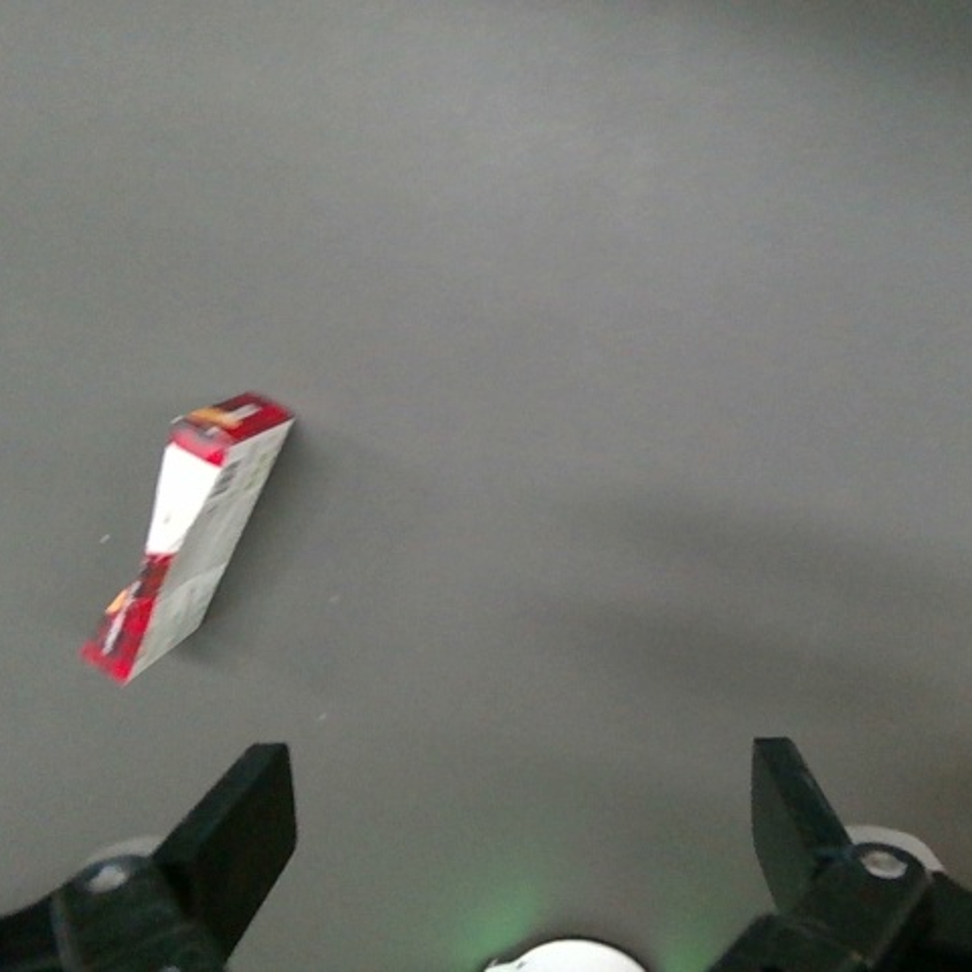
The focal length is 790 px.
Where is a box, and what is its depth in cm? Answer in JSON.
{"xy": [219, 454], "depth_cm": 51.5}
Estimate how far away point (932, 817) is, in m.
0.632
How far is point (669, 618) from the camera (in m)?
0.616
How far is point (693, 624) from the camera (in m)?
0.615
